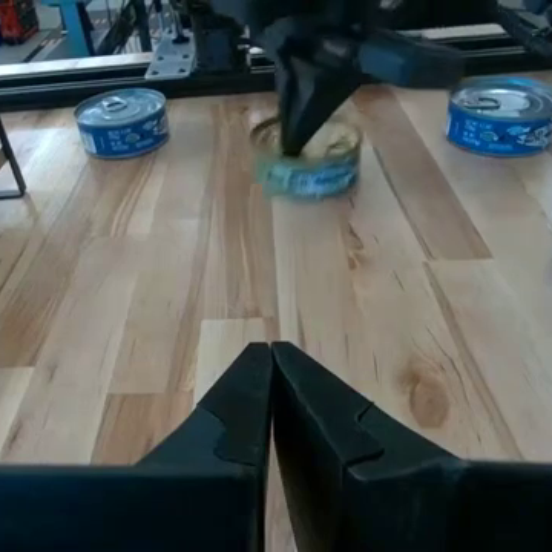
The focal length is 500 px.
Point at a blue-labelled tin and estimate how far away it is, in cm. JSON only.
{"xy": [121, 117], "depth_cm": 43.7}
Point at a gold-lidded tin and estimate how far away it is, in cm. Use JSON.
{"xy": [315, 175], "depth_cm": 36.0}
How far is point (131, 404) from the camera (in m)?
0.241
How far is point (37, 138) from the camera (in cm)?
49.7
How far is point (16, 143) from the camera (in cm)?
49.4
